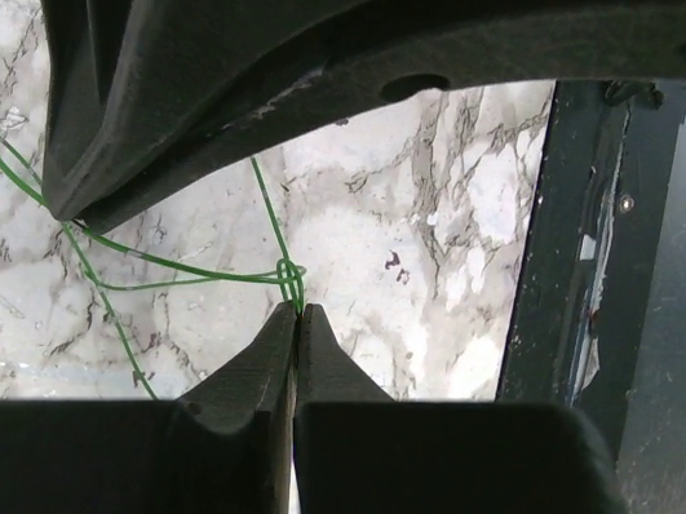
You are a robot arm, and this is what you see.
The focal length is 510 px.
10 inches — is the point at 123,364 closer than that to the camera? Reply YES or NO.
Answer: YES
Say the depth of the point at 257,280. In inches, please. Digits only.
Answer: 9.2
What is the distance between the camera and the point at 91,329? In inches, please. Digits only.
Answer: 8.1
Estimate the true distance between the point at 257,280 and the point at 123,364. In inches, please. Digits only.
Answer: 2.7
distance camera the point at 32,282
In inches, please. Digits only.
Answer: 7.7
